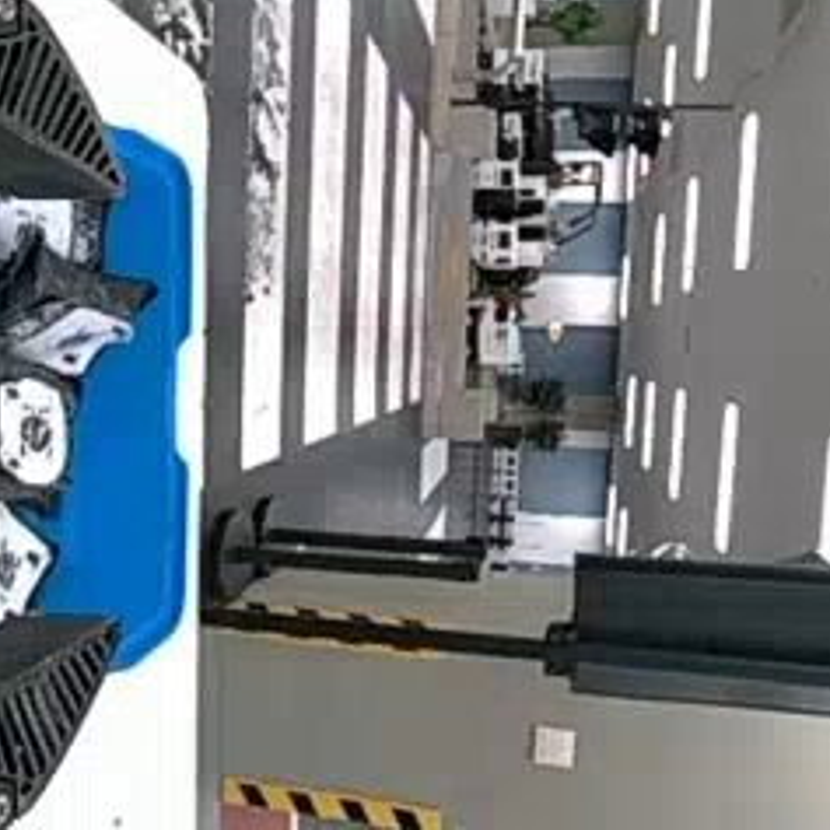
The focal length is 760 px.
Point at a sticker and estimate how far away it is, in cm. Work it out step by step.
Position in the image: (33, 404)
Endpoints: (33, 379), (33, 485)
Apparent size = 485 - 379 = 106 px
Real size ≈ 5.6 cm
Distance from the camera = focal length · real size / apparent size = 760 · 5.6 / 106 = 40.2 cm
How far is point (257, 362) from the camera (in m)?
2.871
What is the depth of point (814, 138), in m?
4.912
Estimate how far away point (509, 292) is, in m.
10.034
